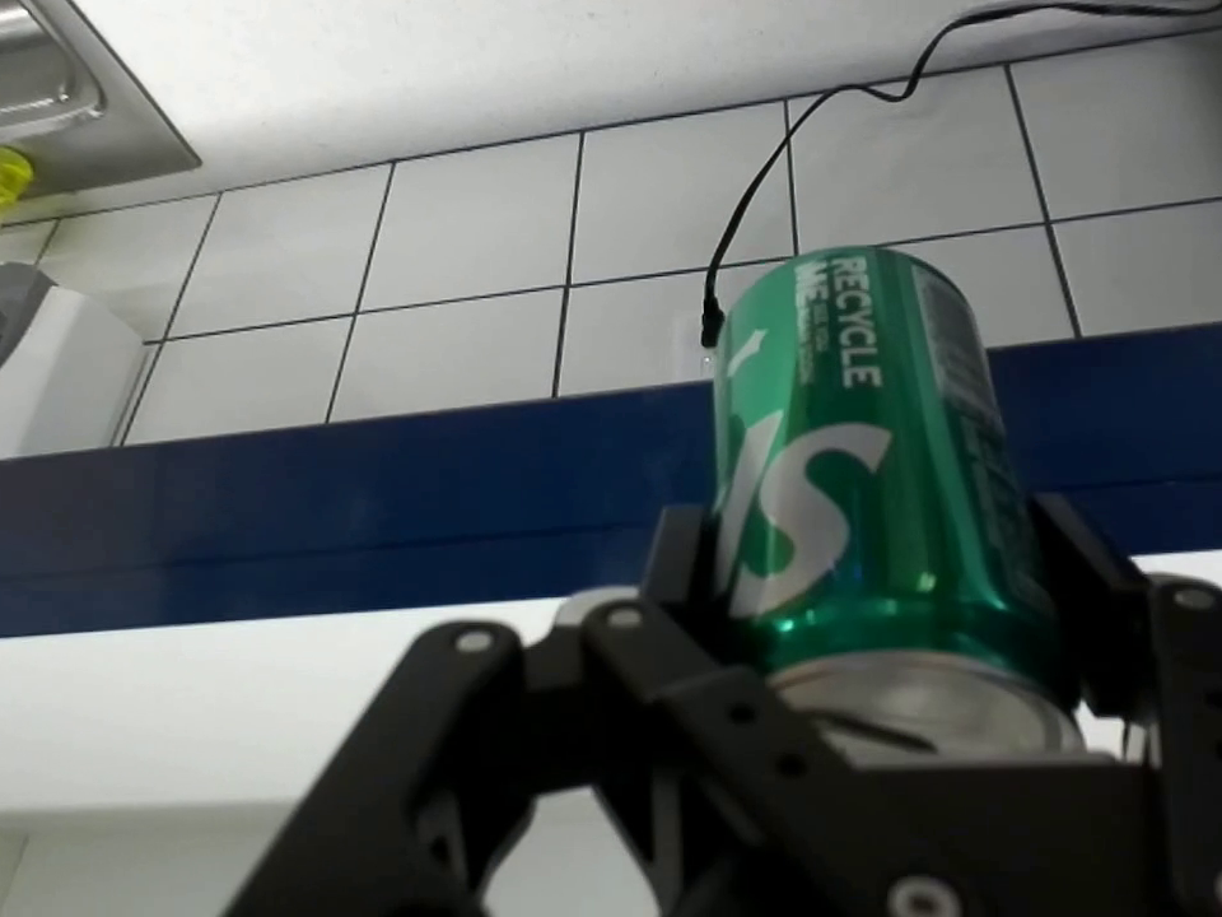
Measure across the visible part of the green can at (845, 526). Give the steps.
True size ≈ 5.0 cm
Edge pixels: (714, 561), (1015, 481)
Apparent size = √((1015 − 714)² + (561 − 481)²) = 311 px
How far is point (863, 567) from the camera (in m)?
0.130
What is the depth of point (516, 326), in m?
0.808
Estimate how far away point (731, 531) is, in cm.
14.8
